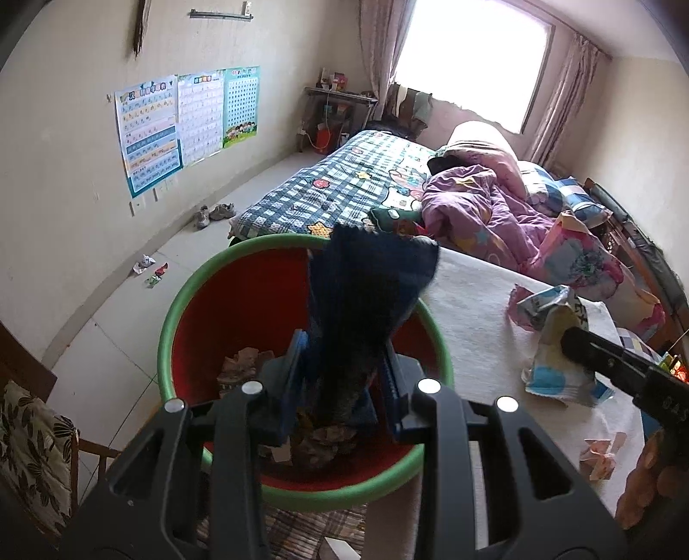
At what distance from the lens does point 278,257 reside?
0.867 ft

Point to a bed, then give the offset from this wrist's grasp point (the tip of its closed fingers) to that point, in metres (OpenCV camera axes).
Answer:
[344, 185], offset (0.008, -0.428, 1.062)

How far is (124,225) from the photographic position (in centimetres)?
102.8

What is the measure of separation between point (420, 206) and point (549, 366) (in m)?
1.123

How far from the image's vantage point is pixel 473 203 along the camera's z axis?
0.966 metres

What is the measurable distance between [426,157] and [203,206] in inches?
63.63

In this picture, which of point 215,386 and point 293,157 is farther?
point 293,157

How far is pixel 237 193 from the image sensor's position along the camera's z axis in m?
1.866

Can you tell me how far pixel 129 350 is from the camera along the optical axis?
877 millimetres

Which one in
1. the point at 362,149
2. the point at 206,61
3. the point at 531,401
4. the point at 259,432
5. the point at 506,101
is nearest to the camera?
the point at 259,432

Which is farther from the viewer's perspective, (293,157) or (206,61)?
(293,157)

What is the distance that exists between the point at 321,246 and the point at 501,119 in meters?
2.896

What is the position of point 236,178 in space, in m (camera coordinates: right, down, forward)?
(-0.829, -0.713, 1.867)

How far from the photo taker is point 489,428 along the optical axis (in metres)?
0.060

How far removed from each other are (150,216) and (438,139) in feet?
8.885

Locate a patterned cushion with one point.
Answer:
[30, 448]

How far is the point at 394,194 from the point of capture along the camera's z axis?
1241mm

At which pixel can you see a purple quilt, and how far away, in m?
[478,211], 0.964 m

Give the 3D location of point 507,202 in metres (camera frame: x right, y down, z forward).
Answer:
(0.900, -0.369, 1.220)

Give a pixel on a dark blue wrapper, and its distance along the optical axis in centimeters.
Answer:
(365, 293), 7.3 centimeters

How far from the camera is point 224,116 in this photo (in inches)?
55.65
